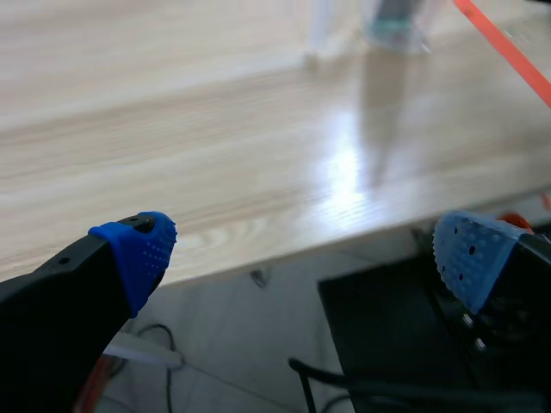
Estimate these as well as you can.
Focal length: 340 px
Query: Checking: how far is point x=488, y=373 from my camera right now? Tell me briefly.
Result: Around 39.9 centimeters.
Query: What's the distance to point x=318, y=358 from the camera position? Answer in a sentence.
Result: I'd estimate 86.9 centimeters.
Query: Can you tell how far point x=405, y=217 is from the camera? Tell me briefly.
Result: Close to 26.2 centimeters.
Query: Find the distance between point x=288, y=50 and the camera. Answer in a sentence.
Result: The depth is 36.2 centimeters.
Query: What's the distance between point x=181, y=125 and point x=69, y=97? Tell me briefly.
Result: About 13.4 centimeters.
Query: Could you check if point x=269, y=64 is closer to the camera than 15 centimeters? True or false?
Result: False.
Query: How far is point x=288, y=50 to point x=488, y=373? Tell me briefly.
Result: Best guess: 44.0 centimeters.
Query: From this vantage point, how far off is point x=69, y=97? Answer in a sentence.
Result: I'd say 34.9 centimeters.
